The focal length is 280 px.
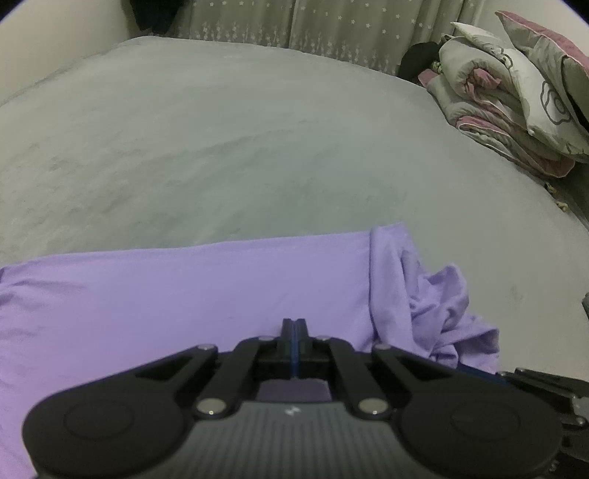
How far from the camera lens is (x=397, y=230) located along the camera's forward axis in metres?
0.24

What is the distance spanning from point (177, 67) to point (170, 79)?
14.2cm

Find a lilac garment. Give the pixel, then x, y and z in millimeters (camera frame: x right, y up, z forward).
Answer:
(183, 288), at (-68, -29, 158)

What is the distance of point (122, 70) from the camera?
52.6cm

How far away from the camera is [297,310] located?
6.50 inches

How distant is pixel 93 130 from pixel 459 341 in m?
0.46

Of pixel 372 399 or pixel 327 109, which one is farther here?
pixel 327 109

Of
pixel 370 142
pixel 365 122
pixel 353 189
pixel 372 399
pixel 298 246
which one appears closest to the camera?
pixel 372 399

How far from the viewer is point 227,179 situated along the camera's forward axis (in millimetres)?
244

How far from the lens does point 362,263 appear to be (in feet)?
0.67

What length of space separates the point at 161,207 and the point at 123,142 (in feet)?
0.47

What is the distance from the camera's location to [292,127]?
0.35 meters

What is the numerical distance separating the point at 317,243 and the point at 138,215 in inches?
5.64

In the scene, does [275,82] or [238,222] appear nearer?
[238,222]

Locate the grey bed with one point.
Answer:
(220,146)

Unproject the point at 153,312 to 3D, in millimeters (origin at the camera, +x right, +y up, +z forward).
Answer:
(-83, -41, 142)

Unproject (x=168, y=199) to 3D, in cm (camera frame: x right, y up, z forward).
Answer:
(-10.5, 3.4, 21.3)

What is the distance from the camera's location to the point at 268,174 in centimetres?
26.2

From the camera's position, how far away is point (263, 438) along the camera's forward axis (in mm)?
46
